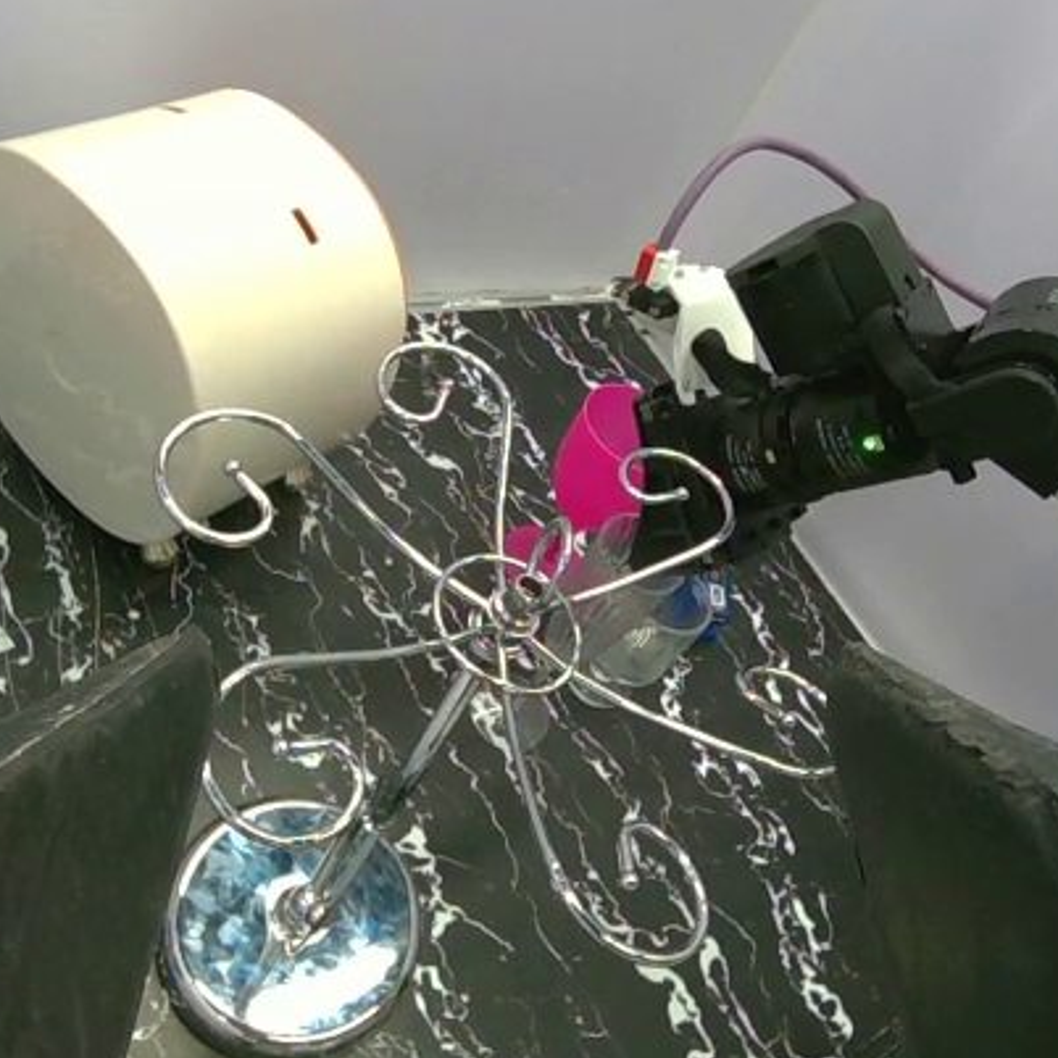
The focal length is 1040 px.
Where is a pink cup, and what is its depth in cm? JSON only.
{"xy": [604, 435], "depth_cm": 75.6}
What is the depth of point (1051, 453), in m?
0.41
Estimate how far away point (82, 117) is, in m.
0.69
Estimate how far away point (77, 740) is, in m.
0.11
